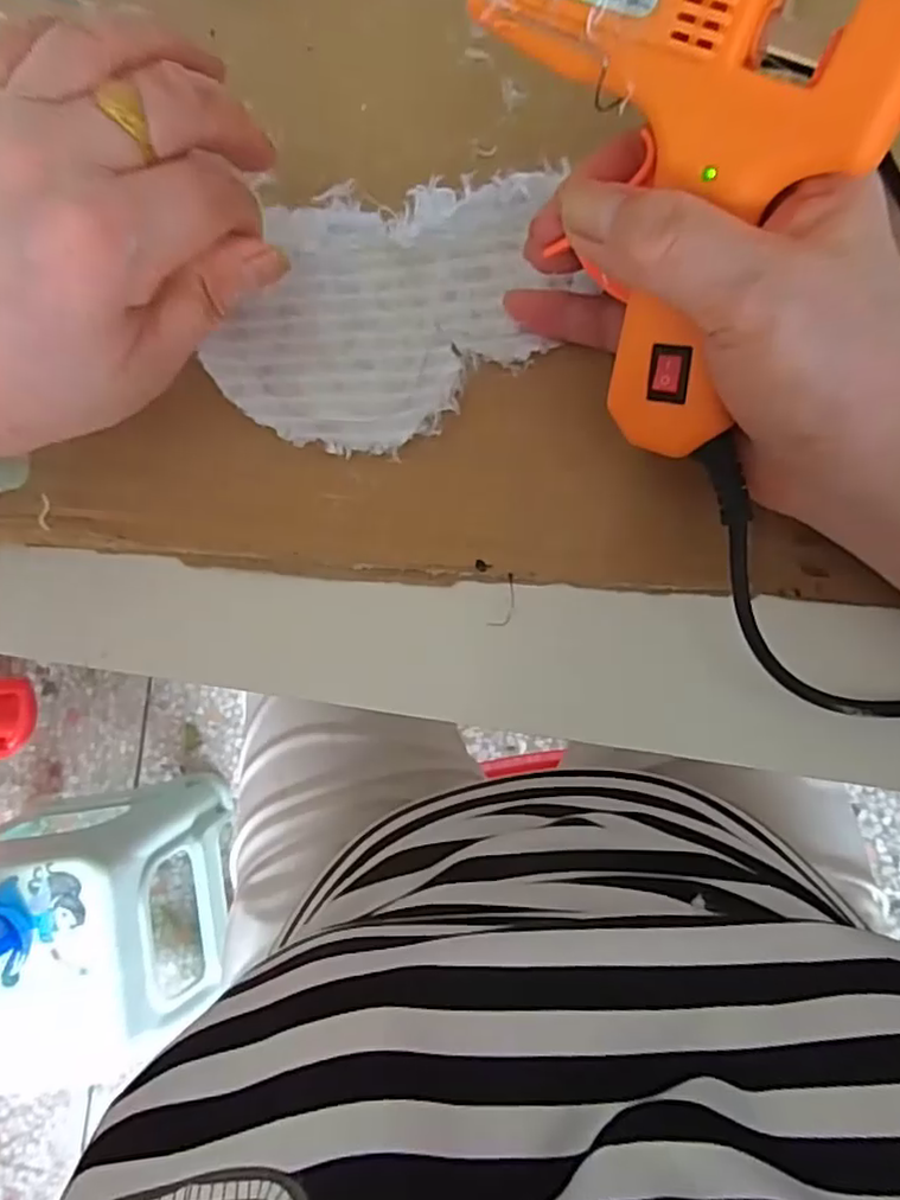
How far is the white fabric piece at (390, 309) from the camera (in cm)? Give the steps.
Edge pixels: (198, 352), (548, 349)
Real span ~ 11.8 cm
Span in the image = sqrt((548 - 198)**2 + (352 - 349)**2) = 350 px
Focal length ~ 740 px
Distance from the camera = focal length * real span / span in the image = 740 * 11.8 / 350 = 24.9 cm
